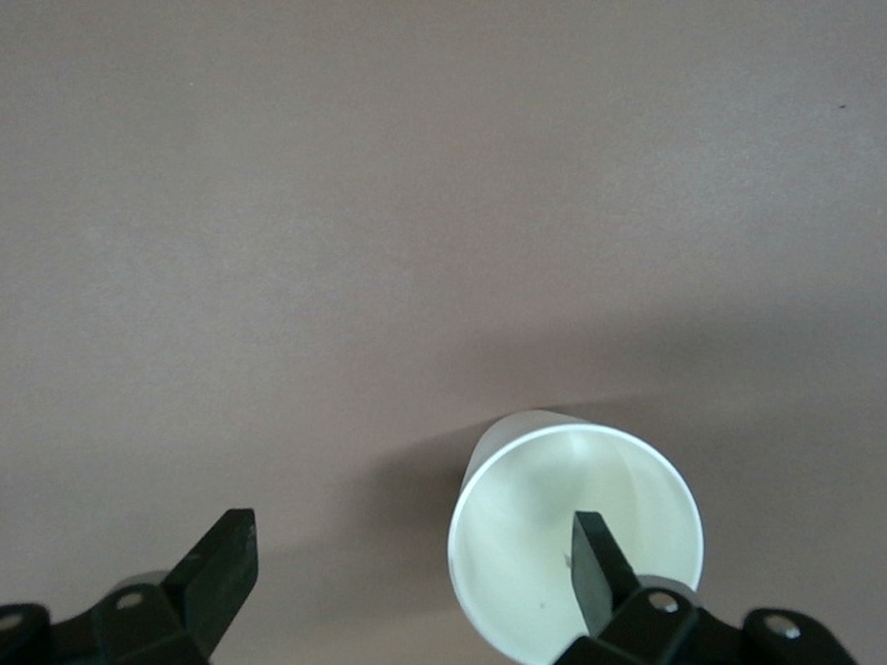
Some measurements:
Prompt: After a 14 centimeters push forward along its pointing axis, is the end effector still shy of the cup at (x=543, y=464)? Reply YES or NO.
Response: NO

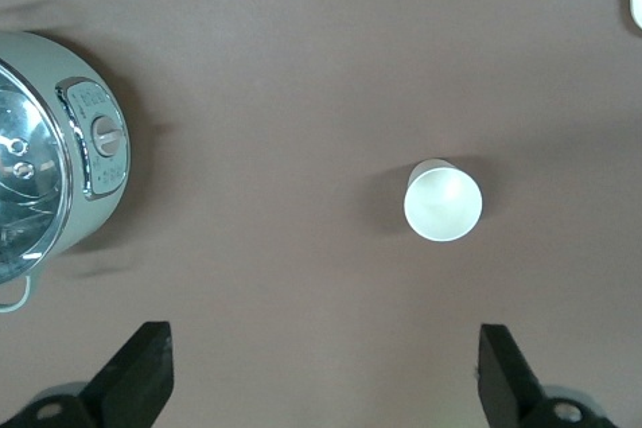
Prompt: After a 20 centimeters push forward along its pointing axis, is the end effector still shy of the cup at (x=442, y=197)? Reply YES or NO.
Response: YES

